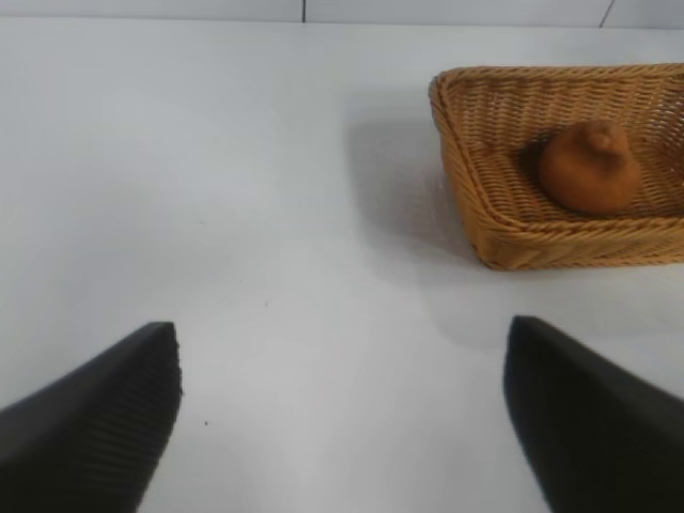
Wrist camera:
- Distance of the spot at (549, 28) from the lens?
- 70.6 centimeters.
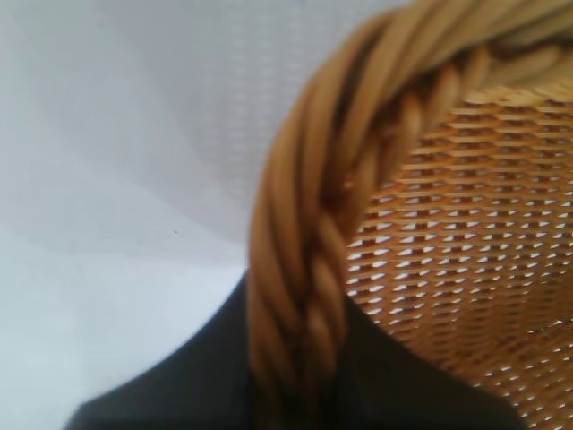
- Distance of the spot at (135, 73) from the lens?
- 17.3 centimeters.
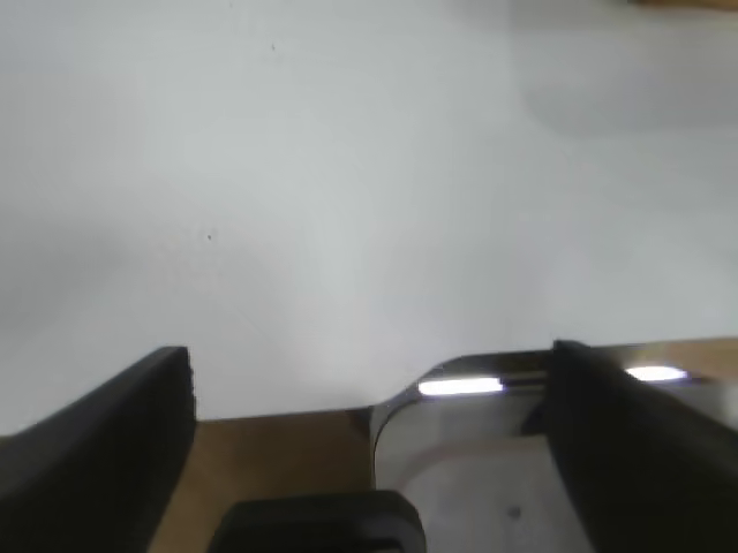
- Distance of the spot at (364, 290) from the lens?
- 29.1 centimeters.
